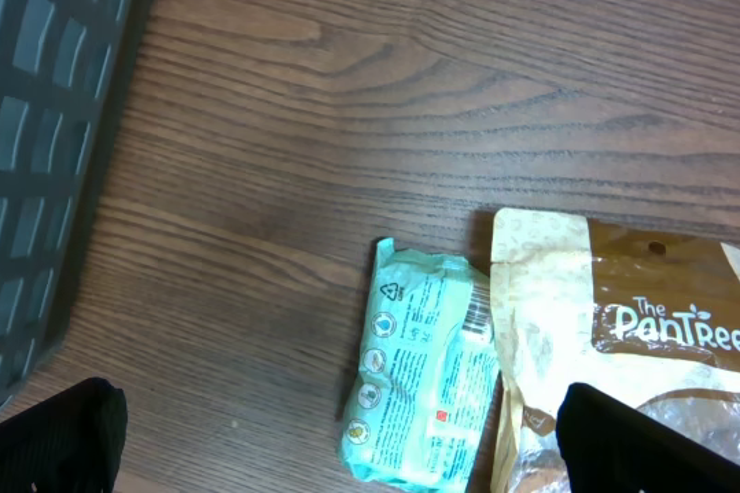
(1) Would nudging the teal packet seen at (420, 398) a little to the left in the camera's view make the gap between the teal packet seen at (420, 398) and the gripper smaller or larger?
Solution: Smaller
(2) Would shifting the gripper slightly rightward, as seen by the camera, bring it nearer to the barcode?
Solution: Yes
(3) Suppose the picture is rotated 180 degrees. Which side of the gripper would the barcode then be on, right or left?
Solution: Left
